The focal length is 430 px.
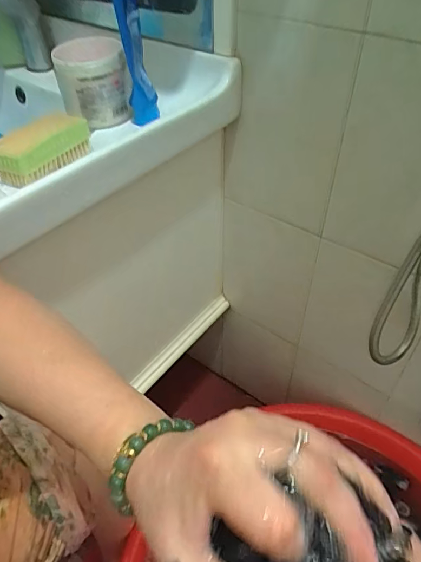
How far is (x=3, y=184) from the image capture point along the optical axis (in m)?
0.509

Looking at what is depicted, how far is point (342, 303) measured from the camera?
749 mm

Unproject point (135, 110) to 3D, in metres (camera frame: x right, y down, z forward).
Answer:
(-0.107, -0.242, 0.604)

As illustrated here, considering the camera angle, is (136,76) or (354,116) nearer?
(354,116)

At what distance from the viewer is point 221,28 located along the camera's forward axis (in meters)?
0.623

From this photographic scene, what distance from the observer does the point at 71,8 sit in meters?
0.741

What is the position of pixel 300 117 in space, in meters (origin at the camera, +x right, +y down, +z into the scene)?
(0.132, -0.240, 0.623)

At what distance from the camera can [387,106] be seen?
0.489 m

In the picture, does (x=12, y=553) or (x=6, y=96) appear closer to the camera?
(x=12, y=553)

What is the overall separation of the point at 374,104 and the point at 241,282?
454 millimetres

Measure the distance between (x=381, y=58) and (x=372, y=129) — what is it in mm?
81

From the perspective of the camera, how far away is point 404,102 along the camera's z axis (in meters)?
0.478

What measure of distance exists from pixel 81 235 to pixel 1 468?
0.280 m

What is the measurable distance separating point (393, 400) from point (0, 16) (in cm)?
98.9

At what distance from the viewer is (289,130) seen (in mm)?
662

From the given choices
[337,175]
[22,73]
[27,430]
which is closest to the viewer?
[27,430]

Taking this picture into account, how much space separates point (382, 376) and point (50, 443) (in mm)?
586

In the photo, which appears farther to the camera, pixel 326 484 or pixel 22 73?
pixel 22 73

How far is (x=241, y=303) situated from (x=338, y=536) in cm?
72.6

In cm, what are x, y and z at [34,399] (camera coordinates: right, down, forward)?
(-12.3, 8.3, 29.7)

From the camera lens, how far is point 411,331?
0.597 m

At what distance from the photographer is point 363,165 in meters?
0.553

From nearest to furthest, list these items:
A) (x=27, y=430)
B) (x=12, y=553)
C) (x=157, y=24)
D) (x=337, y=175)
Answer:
(x=12, y=553) → (x=27, y=430) → (x=337, y=175) → (x=157, y=24)
